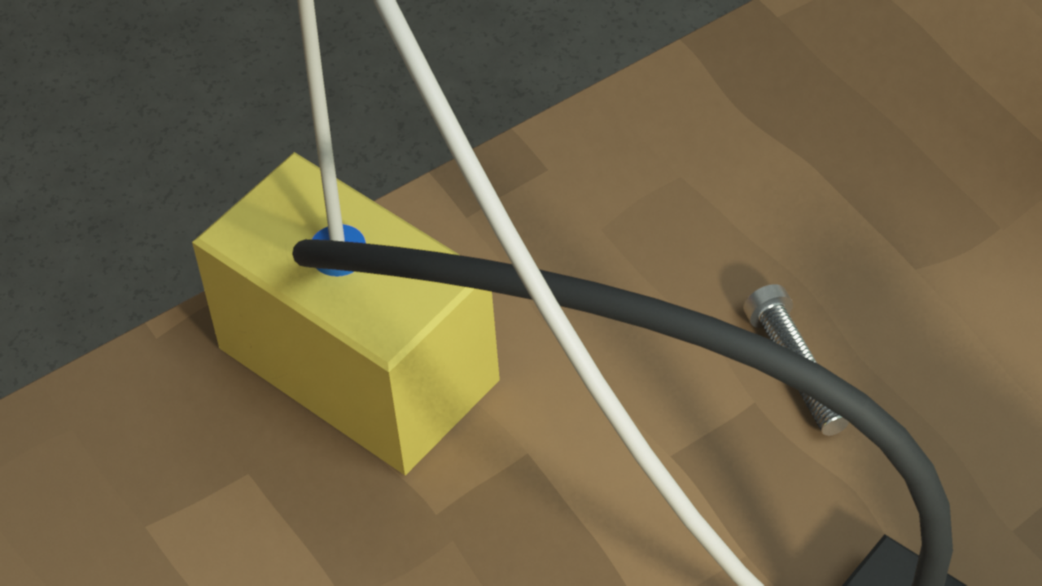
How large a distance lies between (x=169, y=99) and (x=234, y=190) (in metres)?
0.14

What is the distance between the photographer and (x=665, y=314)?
659 millimetres

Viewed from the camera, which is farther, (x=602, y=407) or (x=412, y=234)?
(x=412, y=234)

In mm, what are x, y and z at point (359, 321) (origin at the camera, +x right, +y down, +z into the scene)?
(-59, 10, 806)

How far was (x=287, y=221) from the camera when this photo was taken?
836 millimetres

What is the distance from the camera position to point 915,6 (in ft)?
3.25

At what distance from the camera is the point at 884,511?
2.724 ft

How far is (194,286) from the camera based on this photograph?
2.04 metres

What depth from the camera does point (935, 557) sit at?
0.69 meters

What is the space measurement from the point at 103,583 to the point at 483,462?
0.494 ft

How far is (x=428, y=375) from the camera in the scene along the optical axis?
820mm

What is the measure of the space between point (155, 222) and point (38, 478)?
4.106ft

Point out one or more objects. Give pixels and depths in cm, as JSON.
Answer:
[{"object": "bolt", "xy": [784, 330], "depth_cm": 86.6}]

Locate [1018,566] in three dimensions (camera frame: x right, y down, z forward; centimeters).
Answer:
(18.4, 10.1, 81.3)

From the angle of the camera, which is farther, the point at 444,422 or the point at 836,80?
the point at 836,80

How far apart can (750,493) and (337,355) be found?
166 millimetres

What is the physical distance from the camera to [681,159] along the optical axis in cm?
94.2
